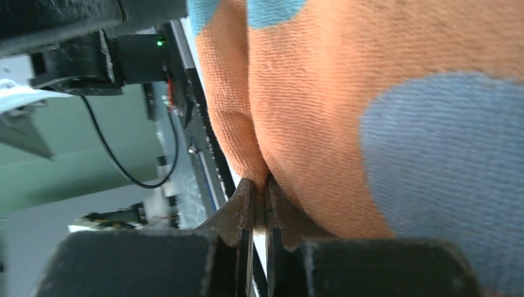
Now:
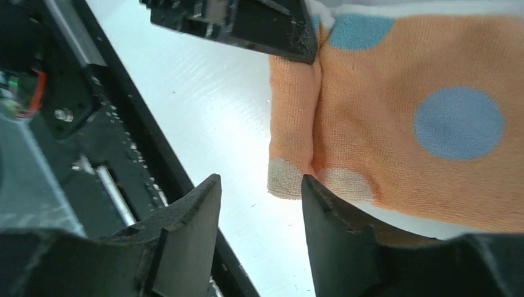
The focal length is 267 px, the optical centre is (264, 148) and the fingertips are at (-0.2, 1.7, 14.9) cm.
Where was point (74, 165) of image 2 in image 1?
[189, 149]
